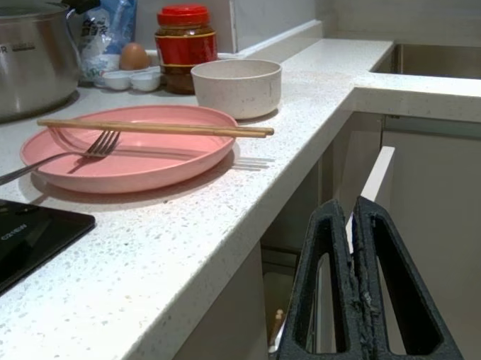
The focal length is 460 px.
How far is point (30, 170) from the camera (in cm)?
39.2
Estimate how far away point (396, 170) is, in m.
0.782
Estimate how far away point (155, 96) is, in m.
0.687
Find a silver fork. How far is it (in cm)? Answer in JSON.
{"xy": [103, 146], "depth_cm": 47.6}
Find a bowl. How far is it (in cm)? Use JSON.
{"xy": [235, 83], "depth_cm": 54.6}
